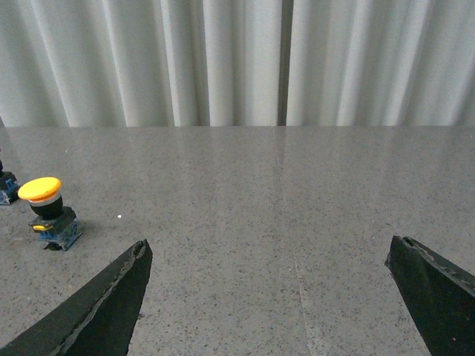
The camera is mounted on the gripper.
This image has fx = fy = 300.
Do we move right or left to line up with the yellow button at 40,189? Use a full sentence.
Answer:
Relative to the gripper, the yellow button at 40,189 is on the left.
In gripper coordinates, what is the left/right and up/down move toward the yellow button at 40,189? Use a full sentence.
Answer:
Aligning the claw with the yellow button at 40,189 in the tool frame takes 21.1 cm left and 8.8 cm down.
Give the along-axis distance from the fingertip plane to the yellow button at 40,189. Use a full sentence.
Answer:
The approach-axis offset between the TCP and the yellow button at 40,189 is 18.0 cm.
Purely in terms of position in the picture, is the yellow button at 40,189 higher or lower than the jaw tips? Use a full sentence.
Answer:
The yellow button at 40,189 is higher in the picture.
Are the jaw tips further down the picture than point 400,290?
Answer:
No.
